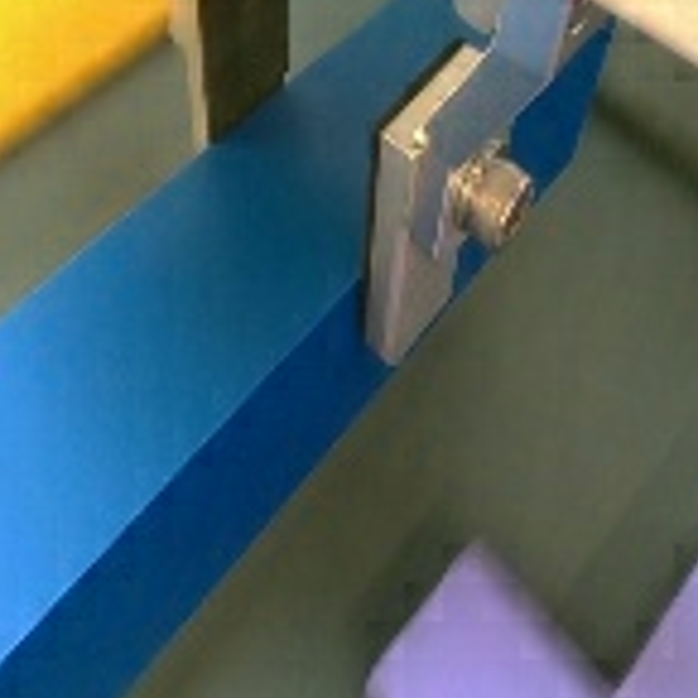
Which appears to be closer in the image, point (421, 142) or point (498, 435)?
point (421, 142)

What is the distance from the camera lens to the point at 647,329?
229 millimetres

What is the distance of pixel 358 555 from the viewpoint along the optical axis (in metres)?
0.183

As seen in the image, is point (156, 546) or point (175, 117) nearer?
point (156, 546)

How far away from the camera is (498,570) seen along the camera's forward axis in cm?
18.5

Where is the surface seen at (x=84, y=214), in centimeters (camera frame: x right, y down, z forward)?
(-8.2, -3.1, 22.8)

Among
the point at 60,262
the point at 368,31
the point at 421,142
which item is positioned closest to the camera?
the point at 421,142

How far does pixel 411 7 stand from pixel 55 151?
0.131 meters

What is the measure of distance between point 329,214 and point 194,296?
0.089 feet

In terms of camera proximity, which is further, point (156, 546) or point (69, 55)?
point (69, 55)

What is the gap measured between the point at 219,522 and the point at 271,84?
67 mm

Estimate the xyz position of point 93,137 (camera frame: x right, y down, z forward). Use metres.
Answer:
(-0.085, -0.053, 0.244)

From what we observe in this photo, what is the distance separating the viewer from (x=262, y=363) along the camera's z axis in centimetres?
11.6

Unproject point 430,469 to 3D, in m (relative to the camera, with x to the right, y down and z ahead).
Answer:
(0.021, 0.024, 0.198)

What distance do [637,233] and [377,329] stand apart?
149mm

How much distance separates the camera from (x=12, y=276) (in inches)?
8.38

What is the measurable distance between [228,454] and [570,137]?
118mm

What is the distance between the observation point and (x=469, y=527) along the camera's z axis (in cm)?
19.1

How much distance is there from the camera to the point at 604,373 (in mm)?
219

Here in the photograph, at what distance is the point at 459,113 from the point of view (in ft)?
0.363

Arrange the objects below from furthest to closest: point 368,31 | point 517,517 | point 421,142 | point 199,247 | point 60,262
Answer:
1. point 60,262
2. point 517,517
3. point 368,31
4. point 199,247
5. point 421,142

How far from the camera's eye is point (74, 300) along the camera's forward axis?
0.388 feet

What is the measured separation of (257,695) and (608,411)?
11.3 centimetres
